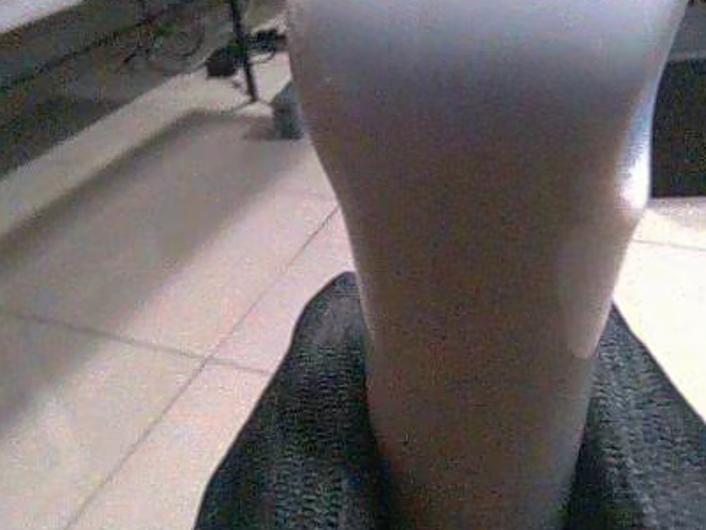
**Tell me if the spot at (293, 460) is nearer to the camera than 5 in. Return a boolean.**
True

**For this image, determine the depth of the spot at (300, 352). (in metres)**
0.071 m.

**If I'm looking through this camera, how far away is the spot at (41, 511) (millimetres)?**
906 mm.

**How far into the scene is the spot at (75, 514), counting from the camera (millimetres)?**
898 mm.

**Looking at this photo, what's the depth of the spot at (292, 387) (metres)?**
0.068 m.

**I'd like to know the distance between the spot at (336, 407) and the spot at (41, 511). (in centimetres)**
96.7 cm.

